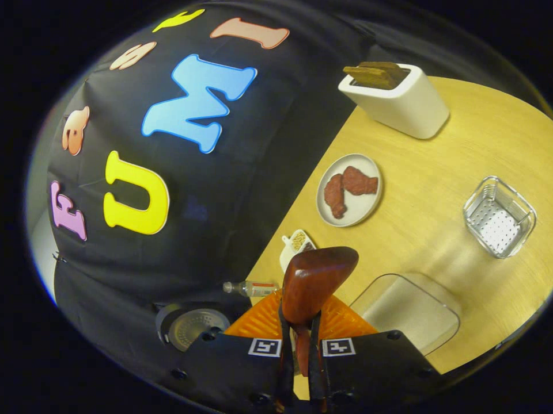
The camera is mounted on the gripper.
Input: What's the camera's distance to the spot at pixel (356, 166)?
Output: 42.4 centimeters
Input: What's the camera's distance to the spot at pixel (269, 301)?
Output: 11.2 centimeters
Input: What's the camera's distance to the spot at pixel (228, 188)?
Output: 62.9 centimeters
